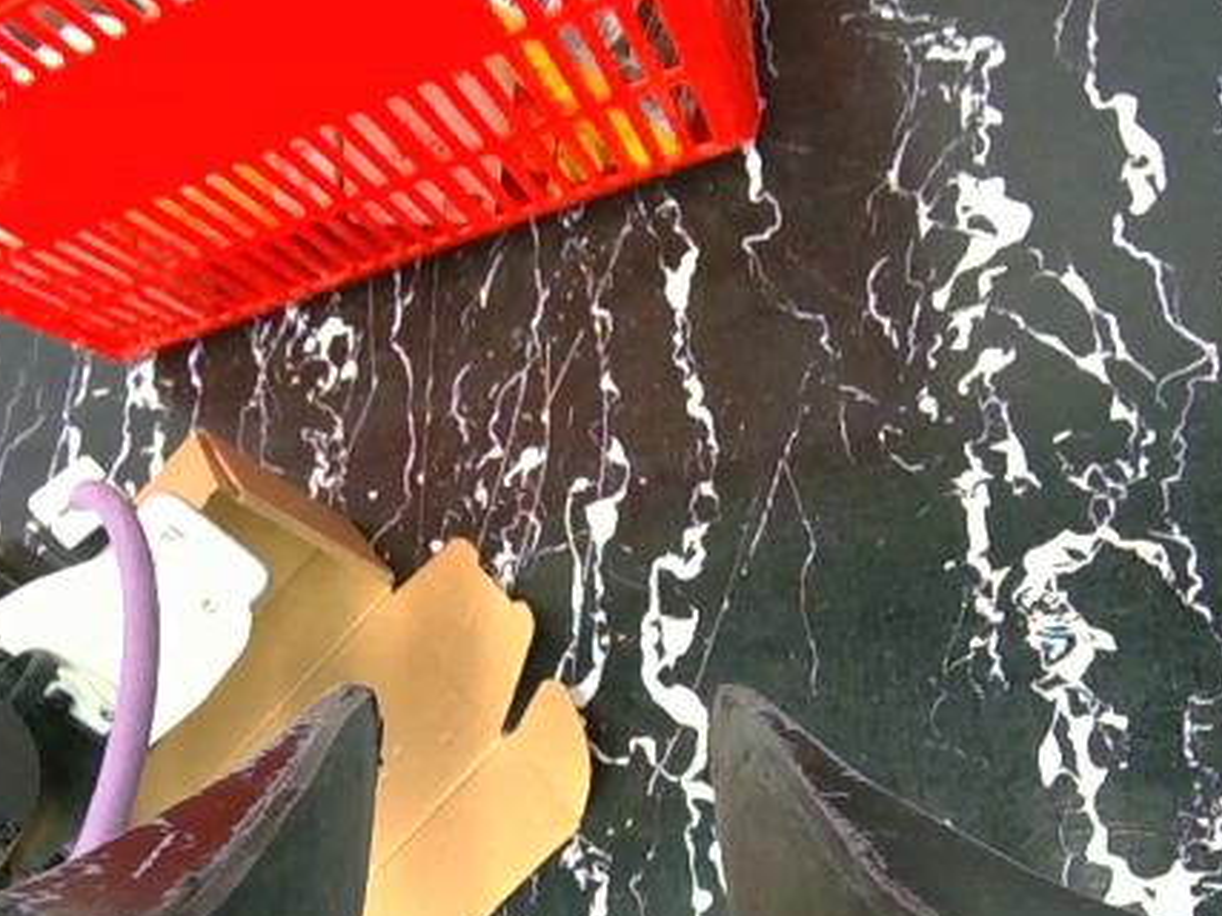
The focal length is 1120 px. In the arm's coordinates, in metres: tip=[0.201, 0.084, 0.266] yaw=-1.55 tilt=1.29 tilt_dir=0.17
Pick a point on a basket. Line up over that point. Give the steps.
Basket: pixel (138, 115)
Spot straight below the gripper: (939, 899)
Offset right in the image ≈ -0.230 m
Offset up in the image ≈ 0.291 m
Image right, in the arm's axes = (cos(yaw), sin(yaw)) = (cos(-1.55), sin(-1.55)) = (0.021, -1.000)
Image up, in the arm's axes = (-sin(yaw), cos(yaw)) = (1.000, 0.021)
Move = offset right × image right + offset up × image up = -0.230 × (0.021, -1.000) + 0.291 × (1.000, 0.021) = (0.286, 0.236) m
Goal = tip + move = (0.201, 0.084) + (0.286, 0.236) = (0.487, 0.320) m
Distance to move = √(0.286² + 0.236²) = 0.371 m
Lined up before moving (within 0.02 m)? 0.371 ≥ 0.02, so no
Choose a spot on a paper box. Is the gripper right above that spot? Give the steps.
Paper box: pixel (476, 797)
Spot straight below the gripper: (939, 899)
Offset right in the image ≈ -0.172 m
Offset up in the image ≈ 0.049 m
Image right, in the arm's axes = (cos(yaw), sin(yaw)) = (cos(-1.55), sin(-1.55)) = (0.021, -1.000)
Image up, in the arm's axes = (-sin(yaw), cos(yaw)) = (1.000, 0.021)
Move = offset right × image right + offset up × image up = -0.172 × (0.021, -1.000) + 0.049 × (1.000, 0.021) = (0.045, 0.173) m
Goal = tip + move = (0.201, 0.084) + (0.045, 0.173) = (0.246, 0.257) m
Distance to move = √(0.045² + 0.173²) = 0.179 m
Lined up (within 0.02 m)? 0.179 ≥ 0.02, so no
